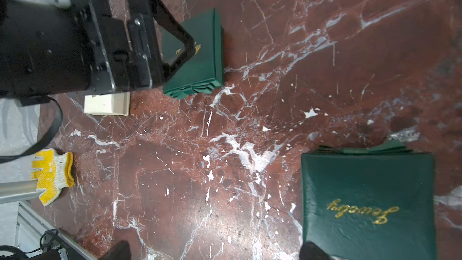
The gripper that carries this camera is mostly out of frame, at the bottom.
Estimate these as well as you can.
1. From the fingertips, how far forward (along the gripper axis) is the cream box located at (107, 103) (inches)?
9.4
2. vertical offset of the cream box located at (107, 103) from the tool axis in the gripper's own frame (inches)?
up by 0.8
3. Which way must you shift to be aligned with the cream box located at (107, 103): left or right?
left
